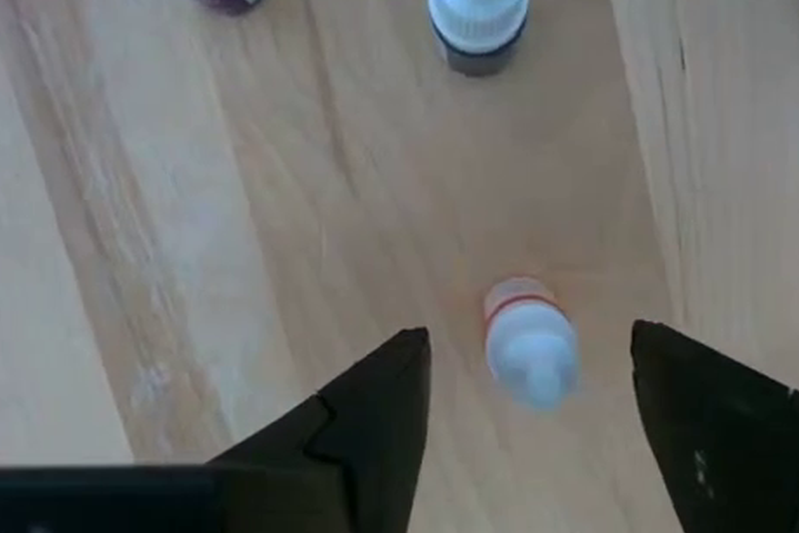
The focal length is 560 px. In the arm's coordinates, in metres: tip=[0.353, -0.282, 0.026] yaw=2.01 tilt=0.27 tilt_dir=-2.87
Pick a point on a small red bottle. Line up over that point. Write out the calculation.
Small red bottle: pixel (527, 339)
Spot straight below the gripper: (526, 338)
Gap right in the picture ≈ -0.001 m
Gap up in the picture ≈ 0.003 m
Picture right, in the arm's axes = (cos(yaw), sin(yaw)) = (cos(2.01), sin(2.01)) = (-0.425, 0.905)
Picture up, in the arm's axes = (-sin(yaw), cos(yaw)) = (-0.905, -0.425)
Move = gap right · picture right + gap up · picture up = -0.001 · (-0.425, 0.905) + 0.003 · (-0.905, -0.425) = (-0.002, -0.002) m
Target = tip + move = (0.353, -0.282) + (-0.002, -0.002) = (0.351, -0.284) m
Distance to move = √((-0.002)² + (-0.002)²) = 0.003 m
Already lined up (within 0.02 m)? 0.003 < 0.02, so yes
